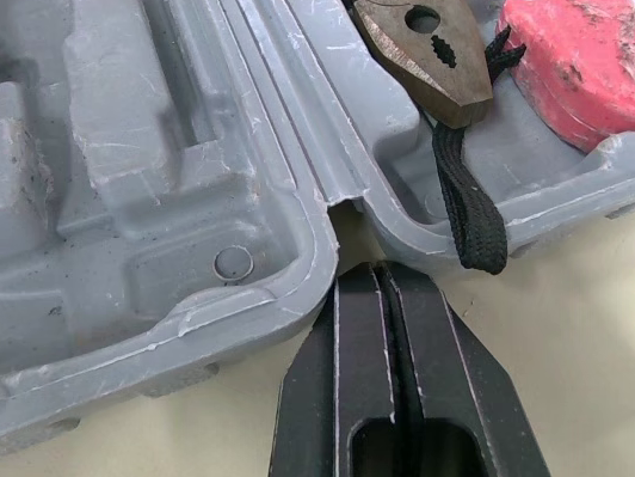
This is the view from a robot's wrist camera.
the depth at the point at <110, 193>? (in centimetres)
9.5
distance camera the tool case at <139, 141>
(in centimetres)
10.0
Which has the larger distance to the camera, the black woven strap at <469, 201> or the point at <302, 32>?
point at <302, 32>
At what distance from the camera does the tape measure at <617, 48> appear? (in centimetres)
10.4
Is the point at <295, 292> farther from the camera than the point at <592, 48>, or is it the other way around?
point at <592, 48>
